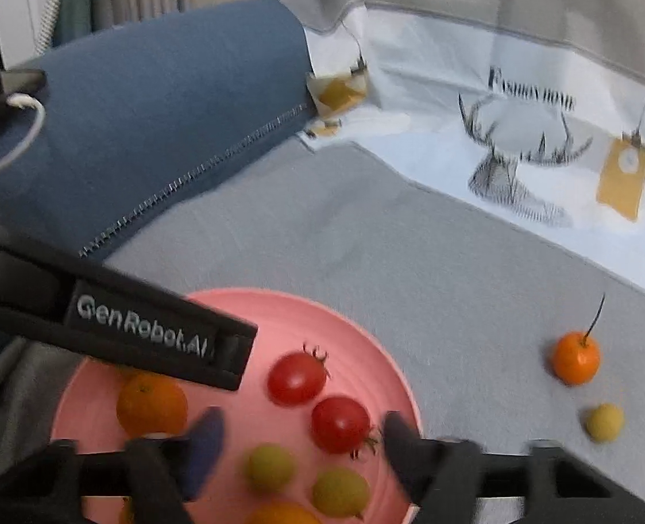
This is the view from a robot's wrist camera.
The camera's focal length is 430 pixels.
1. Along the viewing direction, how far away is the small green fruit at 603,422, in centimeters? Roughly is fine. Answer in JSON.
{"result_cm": 23}
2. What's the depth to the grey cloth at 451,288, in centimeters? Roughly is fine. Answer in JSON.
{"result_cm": 33}
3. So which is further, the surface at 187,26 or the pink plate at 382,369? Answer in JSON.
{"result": "surface at 187,26"}
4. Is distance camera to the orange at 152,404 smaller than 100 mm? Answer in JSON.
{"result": false}
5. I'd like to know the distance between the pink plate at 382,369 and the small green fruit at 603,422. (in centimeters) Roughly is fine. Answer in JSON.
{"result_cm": 16}
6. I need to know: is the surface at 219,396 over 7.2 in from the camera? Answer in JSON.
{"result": true}
